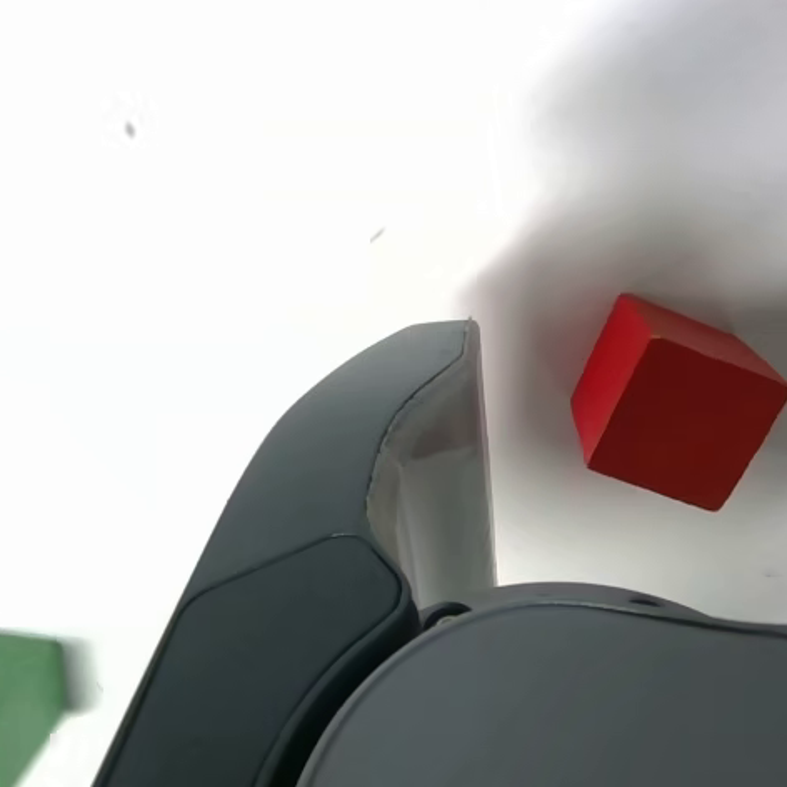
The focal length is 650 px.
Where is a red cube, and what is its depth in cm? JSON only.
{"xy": [677, 404], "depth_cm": 16.2}
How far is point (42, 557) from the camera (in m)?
0.233
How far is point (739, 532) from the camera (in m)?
0.224
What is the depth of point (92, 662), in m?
0.253
